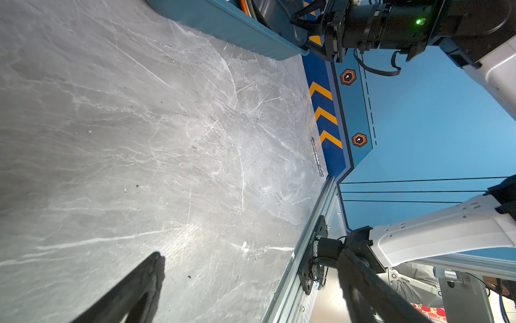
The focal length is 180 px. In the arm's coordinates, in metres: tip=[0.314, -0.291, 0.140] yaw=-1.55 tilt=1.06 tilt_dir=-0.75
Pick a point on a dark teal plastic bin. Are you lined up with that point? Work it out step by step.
Dark teal plastic bin: at (214, 17)
Going straight down, the gripper lands at: (145, 235)
Gap right in the image ≈ 0.029 m
Gap up in the image ≈ 0.221 m
Image right, in the arm's axes = (cos(yaw), sin(yaw)) = (cos(-1.55), sin(-1.55)) = (0.021, -1.000)
Image up, in the arm's axes = (-sin(yaw), cos(yaw)) = (1.000, 0.021)
Move = gap right × image right + gap up × image up = 0.029 × (0.021, -1.000) + 0.221 × (1.000, 0.021) = (0.222, -0.024) m
Target = tip + move = (0.314, -0.291) + (0.222, -0.024) = (0.536, -0.315) m
Length of the move = √(0.222² + (-0.024)²) = 0.223 m
Lined up (within 0.02 m)? 0.223 ≥ 0.02, so no
